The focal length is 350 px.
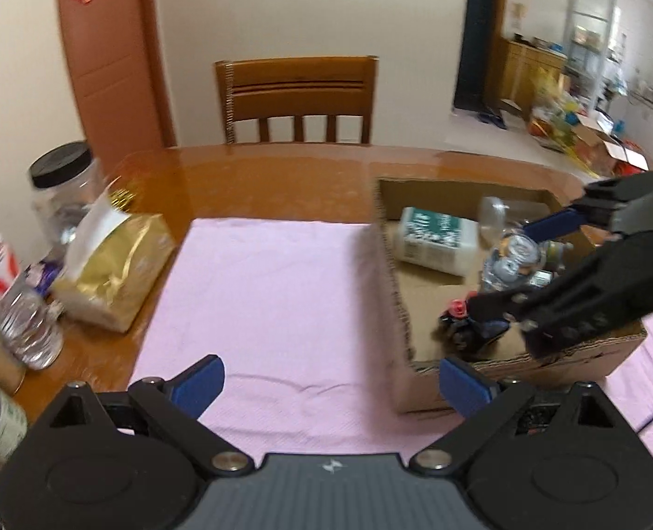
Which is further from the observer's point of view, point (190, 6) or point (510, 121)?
point (510, 121)

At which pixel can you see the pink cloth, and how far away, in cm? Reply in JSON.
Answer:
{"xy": [265, 300], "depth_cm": 34.4}

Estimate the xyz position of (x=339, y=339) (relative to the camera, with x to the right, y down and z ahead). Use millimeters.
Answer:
(12, 67, 310)

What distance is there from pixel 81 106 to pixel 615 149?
3.794 metres

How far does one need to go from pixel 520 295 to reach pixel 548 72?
4014 millimetres

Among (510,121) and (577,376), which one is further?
(510,121)

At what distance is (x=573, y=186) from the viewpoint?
1.826 ft

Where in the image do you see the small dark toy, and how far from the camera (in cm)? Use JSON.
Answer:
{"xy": [463, 328], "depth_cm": 27.3}

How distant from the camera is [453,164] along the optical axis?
0.572 m

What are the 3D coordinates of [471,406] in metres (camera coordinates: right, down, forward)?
(0.049, 0.047, 0.102)

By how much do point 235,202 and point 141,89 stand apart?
174.1 cm

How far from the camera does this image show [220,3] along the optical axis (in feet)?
4.831

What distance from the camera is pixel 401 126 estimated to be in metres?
2.034

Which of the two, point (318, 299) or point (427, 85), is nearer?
point (318, 299)

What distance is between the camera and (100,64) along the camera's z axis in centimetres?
121.4

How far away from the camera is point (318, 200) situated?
0.474 meters

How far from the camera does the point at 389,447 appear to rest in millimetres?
237

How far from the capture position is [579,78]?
2.738 m

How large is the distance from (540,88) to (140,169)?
3.813m
